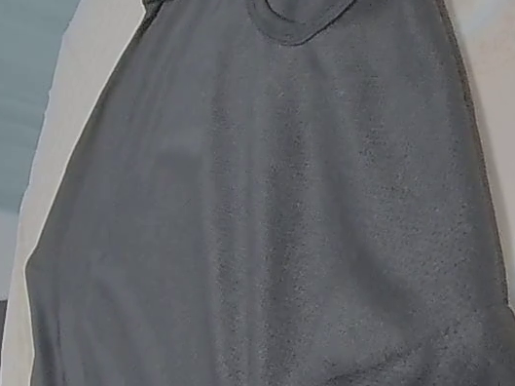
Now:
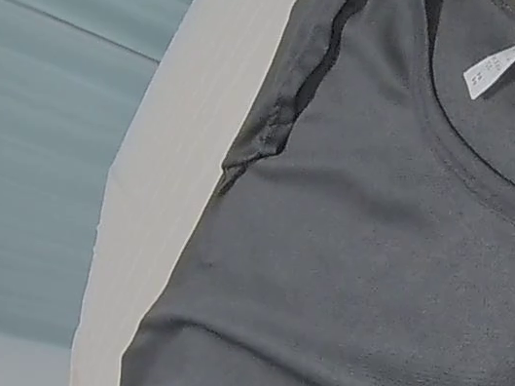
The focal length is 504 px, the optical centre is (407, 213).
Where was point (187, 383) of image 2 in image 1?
[96, 220]
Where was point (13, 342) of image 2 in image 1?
out of view
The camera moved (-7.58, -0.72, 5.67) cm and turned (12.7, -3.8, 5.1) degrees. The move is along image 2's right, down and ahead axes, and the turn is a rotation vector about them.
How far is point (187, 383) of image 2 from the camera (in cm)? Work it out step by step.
In image 1: (96, 220)
Lens distortion: too large to triangulate
Depth ≈ 33.8 cm
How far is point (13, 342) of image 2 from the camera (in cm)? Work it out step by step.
In image 1: out of view, so can't triangulate
Depth ≈ 208.2 cm
